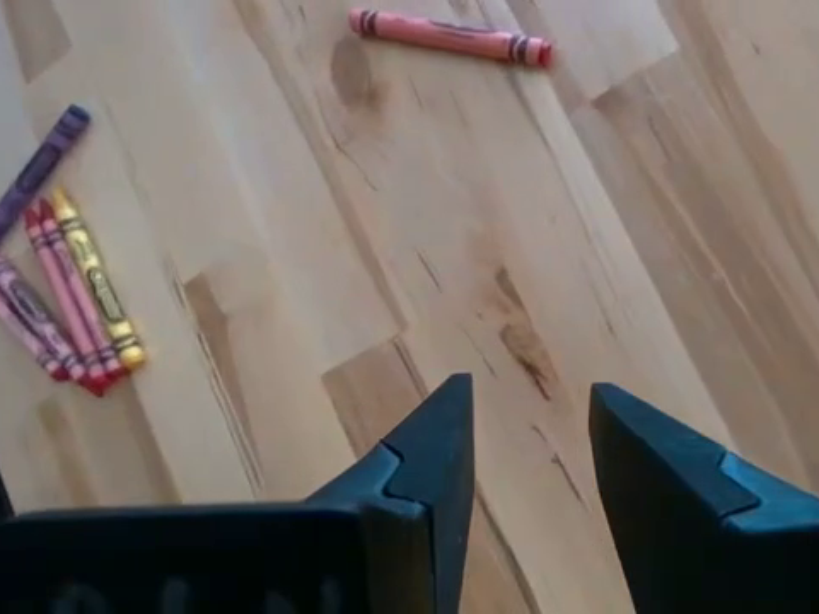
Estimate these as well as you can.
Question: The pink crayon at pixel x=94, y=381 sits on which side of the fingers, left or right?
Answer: left

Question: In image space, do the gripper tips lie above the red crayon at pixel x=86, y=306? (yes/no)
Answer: no

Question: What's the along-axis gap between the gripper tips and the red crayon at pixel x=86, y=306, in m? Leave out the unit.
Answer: 0.138

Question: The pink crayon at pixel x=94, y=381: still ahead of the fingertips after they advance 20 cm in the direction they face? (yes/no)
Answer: no

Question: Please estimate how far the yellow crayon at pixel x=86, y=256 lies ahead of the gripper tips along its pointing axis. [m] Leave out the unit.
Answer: 0.148

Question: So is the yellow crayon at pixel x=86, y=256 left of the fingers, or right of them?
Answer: left

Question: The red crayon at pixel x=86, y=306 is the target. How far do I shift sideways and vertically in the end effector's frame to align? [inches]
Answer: left 7.7; down 1.2

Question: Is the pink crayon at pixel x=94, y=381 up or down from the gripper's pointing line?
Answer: down

